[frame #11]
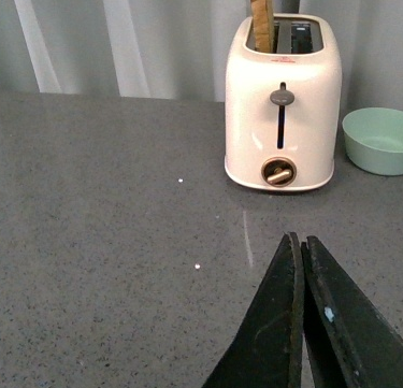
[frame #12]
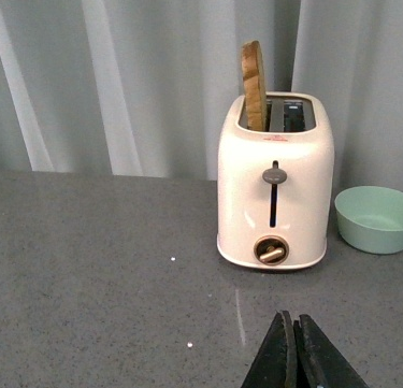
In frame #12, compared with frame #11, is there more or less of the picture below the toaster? less
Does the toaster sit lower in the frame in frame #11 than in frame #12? no
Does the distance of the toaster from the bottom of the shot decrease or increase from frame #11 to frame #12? decrease
